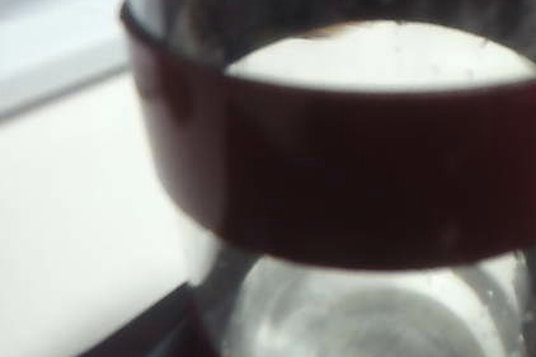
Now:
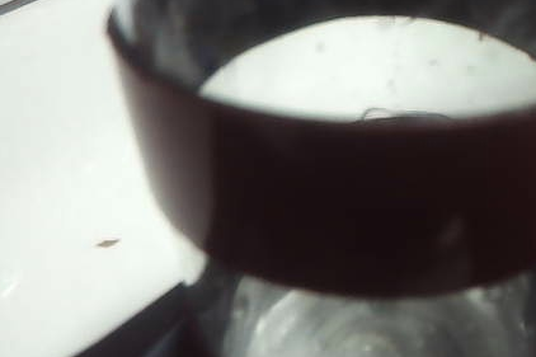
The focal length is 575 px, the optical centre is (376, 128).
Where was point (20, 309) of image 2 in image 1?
out of view
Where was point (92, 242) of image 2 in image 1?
out of view
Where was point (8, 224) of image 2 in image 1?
out of view
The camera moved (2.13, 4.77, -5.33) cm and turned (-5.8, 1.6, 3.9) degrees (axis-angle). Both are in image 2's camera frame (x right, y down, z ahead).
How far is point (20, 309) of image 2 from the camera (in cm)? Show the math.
In image 1: out of view, so can't triangulate
Depth by eye: about 16.6 cm
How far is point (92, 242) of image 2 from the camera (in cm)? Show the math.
In image 1: out of view, so can't triangulate
Depth by eye: about 18.1 cm
